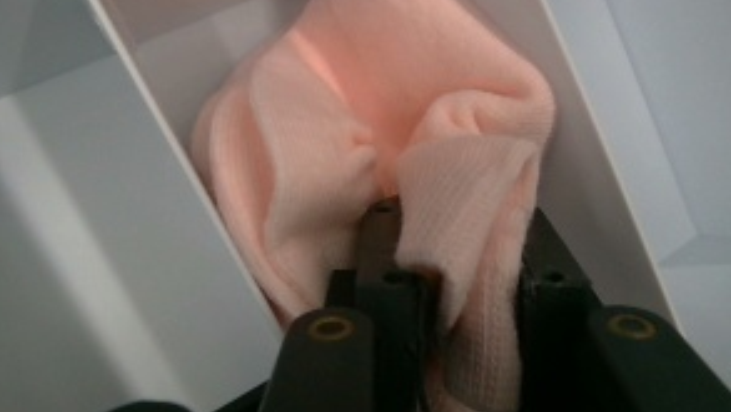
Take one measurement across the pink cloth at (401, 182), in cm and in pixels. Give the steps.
Real size ≈ 6.6 cm
Edges: (302, 17), (518, 376)
Size in pixels = sqrt((518 - 302)^2 + (376 - 17)^2) = 419 px
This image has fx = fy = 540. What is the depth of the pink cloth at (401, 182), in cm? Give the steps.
Distance from the camera = focal length * real size / size in pixels = 540 * 6.6 / 419 = 8.5 cm
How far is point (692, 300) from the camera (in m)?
0.137
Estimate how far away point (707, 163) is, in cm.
14.5
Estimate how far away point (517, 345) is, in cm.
7.2
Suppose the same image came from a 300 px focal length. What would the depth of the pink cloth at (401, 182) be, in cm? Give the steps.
Distance from the camera = focal length * real size / size in pixels = 300 * 6.6 / 419 = 4.7 cm
